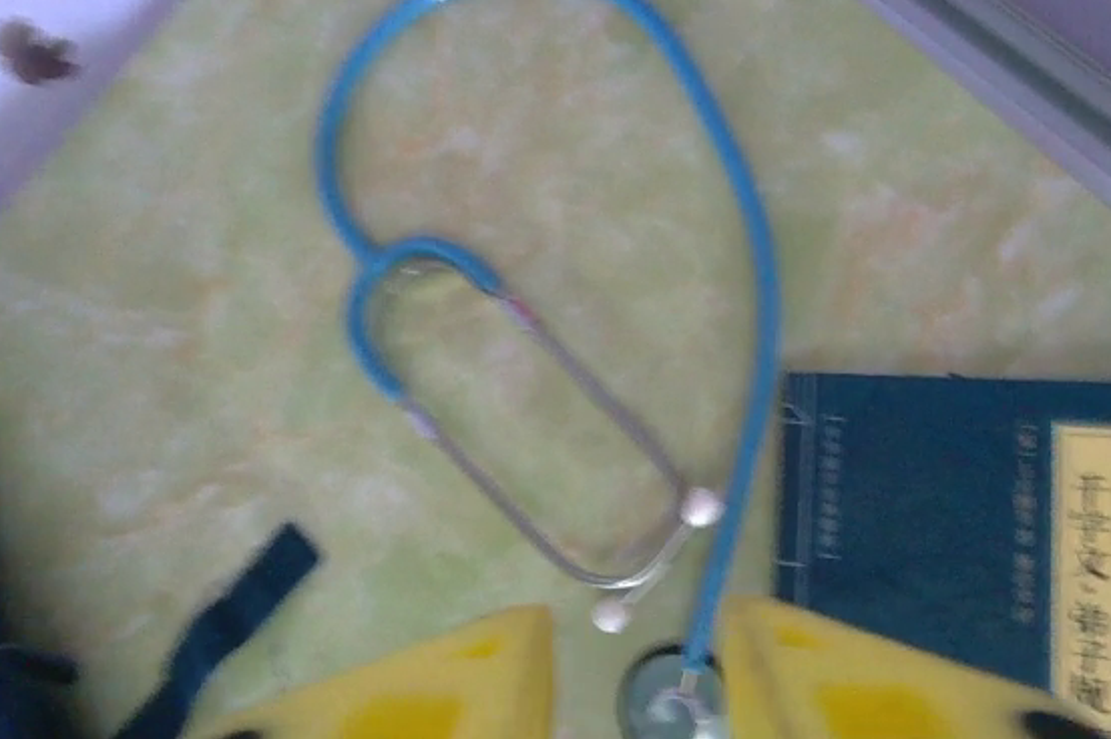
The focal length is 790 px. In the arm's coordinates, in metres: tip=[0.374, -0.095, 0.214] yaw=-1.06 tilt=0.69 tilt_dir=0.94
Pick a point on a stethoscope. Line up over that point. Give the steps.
Stethoscope: at (483, 270)
Where the gripper would land: (815, 525)
Gap right in the image ≈ -0.128 m
Gap up in the image ≈ 0.105 m
Image right, in the arm's axes = (cos(yaw), sin(yaw)) = (cos(-1.06), sin(-1.06)) = (0.489, -0.872)
Image up, in the arm's axes = (-sin(yaw), cos(yaw)) = (0.872, 0.489)
Move = gap right × image right + gap up × image up = -0.128 × (0.489, -0.872) + 0.105 × (0.872, 0.489) = (0.029, 0.163) m
New position = tip + move = (0.374, -0.095) + (0.029, 0.163) = (0.403, 0.068) m
Length of the move = √(0.029² + 0.163²) = 0.166 m
Lined up to begin with (within 0.02 m)? 0.166 ≥ 0.02, so no
